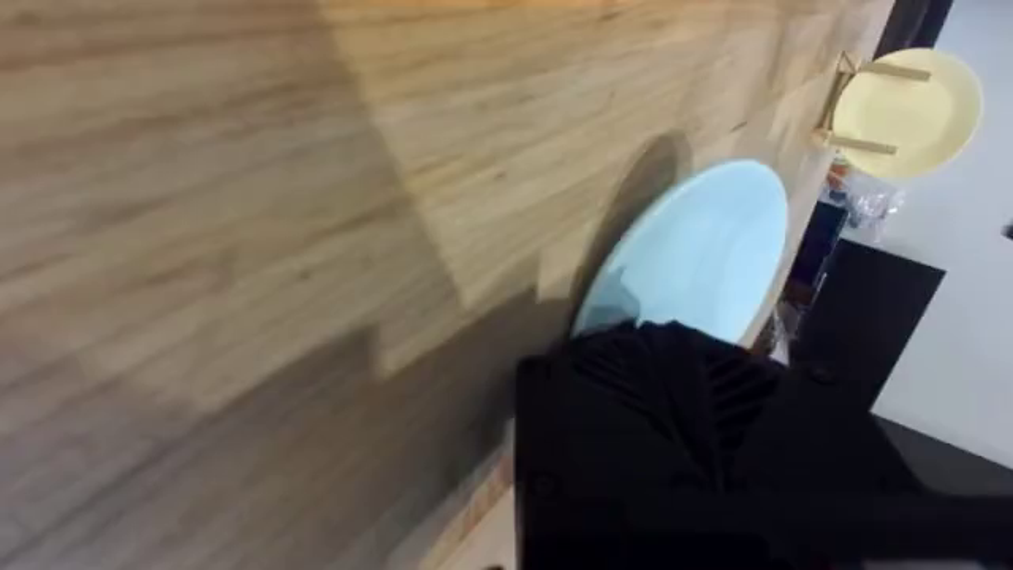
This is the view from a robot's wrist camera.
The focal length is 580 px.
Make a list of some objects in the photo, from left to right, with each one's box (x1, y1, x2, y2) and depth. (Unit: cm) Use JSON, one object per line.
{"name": "clear plastic bag", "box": [769, 301, 793, 366], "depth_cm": 230.0}
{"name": "black rectangular panel", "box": [791, 241, 945, 408], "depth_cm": 214.5}
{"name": "clear plastic bag", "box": [821, 155, 904, 244], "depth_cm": 218.1}
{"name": "yellow plate", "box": [833, 49, 983, 179], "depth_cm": 52.5}

